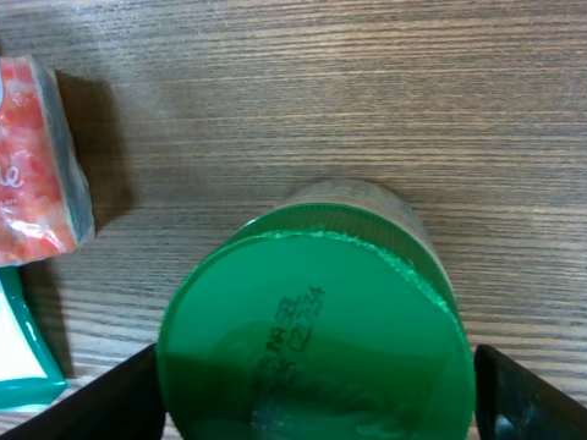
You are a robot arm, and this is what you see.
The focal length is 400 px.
Say which is more distant from the camera: the spot at (120, 221) or the spot at (391, 385).
Answer: The spot at (120, 221).
Which sits closer to the camera, the spot at (314, 94) or the spot at (33, 377), in this frame?
Answer: The spot at (314, 94).
How far does the spot at (314, 94) sit from the spot at (391, 385)? Roughly is fine.
Answer: 11 cm.
